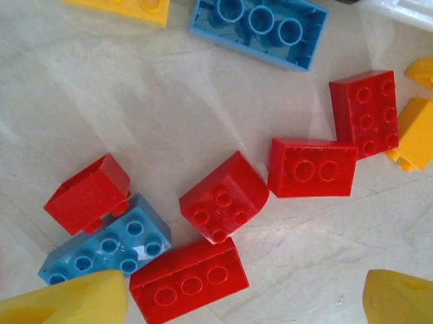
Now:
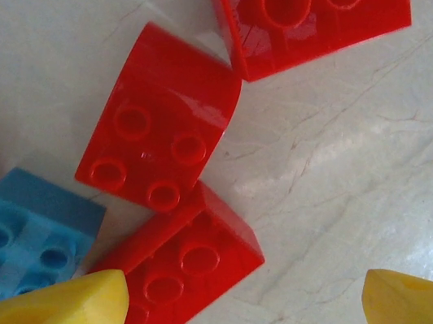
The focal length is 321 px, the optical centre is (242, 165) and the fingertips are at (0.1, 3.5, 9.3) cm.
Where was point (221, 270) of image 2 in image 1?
[224, 284]
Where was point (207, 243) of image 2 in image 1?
[224, 266]
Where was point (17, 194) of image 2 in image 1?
[146, 209]
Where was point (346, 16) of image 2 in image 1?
[325, 184]
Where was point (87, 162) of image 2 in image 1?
[193, 208]
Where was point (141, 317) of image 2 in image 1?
[171, 298]
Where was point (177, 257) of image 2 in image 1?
[206, 269]
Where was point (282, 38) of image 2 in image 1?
[297, 184]
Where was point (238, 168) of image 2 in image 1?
[247, 232]
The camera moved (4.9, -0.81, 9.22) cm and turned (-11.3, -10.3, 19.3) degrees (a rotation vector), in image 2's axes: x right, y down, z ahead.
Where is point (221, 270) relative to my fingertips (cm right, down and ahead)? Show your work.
Same point in image 1: (224, 284)
Lens distortion: small
Without the rotation = (224, 284) rotated by (11.3, 10.3, -19.3) degrees = (309, 208)
Parallax in x = 309 − 221 = 88 px
Pixels from centre = 309 − 242 = 67 px
Depth = (focal length × move right − pixels from centre × move ahead) ÷ parallax = (321 × 4.9 − 67 × 9.22) ÷ 88 = (1572.9 − 617.74) ÷ 88 = 955.16 ÷ 88 = 10.9 cm
Right of the camera = (x − centre x) × depth ÷ focal length = (221 − 242) × 10.9 ÷ 321 = -0.7 cm
Down from the camera = (y − centre y) × depth ÷ focal length = (270 − 165) × 10.9 ÷ 321 = 3.6 cm
From the fingertips = (right, down, depth) − fingertips = (-0.7, 3.6, 10.9) − (0.1, 3.5, 9.3) = (-0.8, 0.1, 1.6) cm
Would closing now pinch that exact spot? maybe
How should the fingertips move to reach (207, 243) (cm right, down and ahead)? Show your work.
Same point in image 1: (224, 266)
Lens distortion: small
Without the rotation = (224, 266) rotated by (11.3, 10.3, -19.3) degrees = (304, 192)
Parallax in x = 304 − 207 = 97 px
Pixels from centre = 304 − 242 = 62 px
Depth = (focal length × move right − pixels from centre × move ahead) ÷ parallax = (321 × 4.9 − 62 × 9.22) ÷ 97 = (1572.9 − 571.64) ÷ 97 = 1001.26 ÷ 97 = 10.3 cm
Right of the camera = (x − centre x) × depth ÷ focal length = (207 − 242) × 10.3 ÷ 321 = -1.1 cm
Down from the camera = (y − centre y) × depth ÷ focal length = (243 − 165) × 10.3 ÷ 321 = 2.5 cm
From the fingertips = (right, down, depth) − fingertips = (-1.1, 2.5, 10.3) − (0.1, 3.5, 9.3) = (-1.2, -1.0, 1.0) cm
Would closing now pinch that exact spot? maybe
